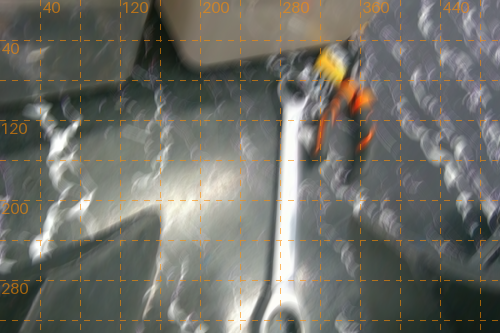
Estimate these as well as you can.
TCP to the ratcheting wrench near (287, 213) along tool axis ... 5.9 centimetres
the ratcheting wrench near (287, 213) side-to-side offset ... 2.5 centimetres to the right
